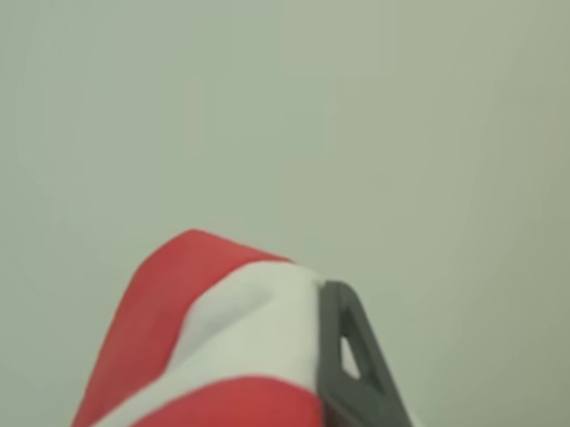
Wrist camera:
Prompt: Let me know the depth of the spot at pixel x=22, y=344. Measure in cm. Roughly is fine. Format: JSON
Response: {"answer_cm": 52}

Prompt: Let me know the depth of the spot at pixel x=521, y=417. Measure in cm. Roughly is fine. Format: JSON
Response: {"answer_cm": 80}

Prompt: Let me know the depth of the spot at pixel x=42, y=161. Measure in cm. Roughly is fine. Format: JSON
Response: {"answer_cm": 48}

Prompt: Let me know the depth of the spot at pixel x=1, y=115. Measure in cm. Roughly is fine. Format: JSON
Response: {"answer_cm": 46}

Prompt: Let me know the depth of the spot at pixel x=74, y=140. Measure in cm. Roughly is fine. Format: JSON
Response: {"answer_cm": 49}

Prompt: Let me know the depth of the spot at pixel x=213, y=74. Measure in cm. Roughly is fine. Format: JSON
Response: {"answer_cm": 51}

